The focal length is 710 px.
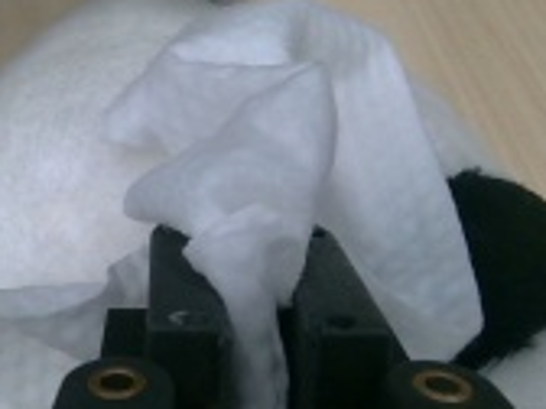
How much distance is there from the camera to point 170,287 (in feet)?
0.27

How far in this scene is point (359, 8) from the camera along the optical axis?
281mm

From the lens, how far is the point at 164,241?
0.09 metres

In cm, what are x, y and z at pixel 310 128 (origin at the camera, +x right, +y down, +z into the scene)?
(0.5, -1.0, 9.4)

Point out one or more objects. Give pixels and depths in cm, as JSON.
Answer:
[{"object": "toy", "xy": [14, 154], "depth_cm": 12.9}, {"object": "crumpled white wipe", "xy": [258, 105], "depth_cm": 9.7}]

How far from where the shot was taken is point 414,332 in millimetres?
110

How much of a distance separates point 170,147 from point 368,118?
0.101 ft

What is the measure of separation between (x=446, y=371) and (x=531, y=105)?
0.22 meters

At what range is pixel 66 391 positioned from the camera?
0.06m

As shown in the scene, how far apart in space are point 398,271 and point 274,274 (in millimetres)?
33

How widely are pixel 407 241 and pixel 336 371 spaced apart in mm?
43

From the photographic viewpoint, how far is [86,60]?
0.14 metres

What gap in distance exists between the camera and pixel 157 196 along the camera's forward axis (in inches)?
3.75

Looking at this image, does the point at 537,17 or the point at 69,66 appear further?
the point at 537,17

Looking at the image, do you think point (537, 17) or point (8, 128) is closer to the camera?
point (8, 128)

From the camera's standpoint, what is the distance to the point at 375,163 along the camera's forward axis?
0.11 meters

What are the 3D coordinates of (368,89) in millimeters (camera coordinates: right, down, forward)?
(14, -18, 111)

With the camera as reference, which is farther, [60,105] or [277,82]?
[60,105]
